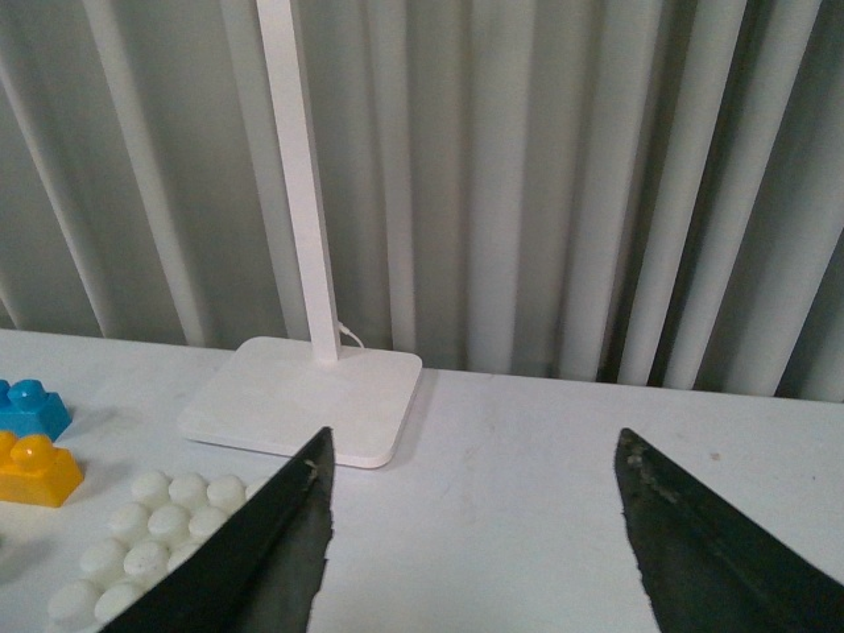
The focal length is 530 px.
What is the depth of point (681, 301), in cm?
54.1
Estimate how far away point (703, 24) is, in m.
0.403
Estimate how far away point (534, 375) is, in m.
0.645
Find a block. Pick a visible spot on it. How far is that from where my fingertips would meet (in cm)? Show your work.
Where the fingertips would meet: pixel (463, 440), depth ~ 10.0 cm
Block: pixel (40, 474), depth ~ 40.0 cm
Forward = object depth - fingertip depth = 40.0 - 10.0 = 30.0 cm
Right of the fingertips ~ -30.2 cm
Down from the fingertips ~ 9.4 cm
Total distance = sqrt(forward**2 + right**2 + down**2) = sqrt(30.0**2 + (-30.2)**2 + 9.4**2) = 43.6 cm
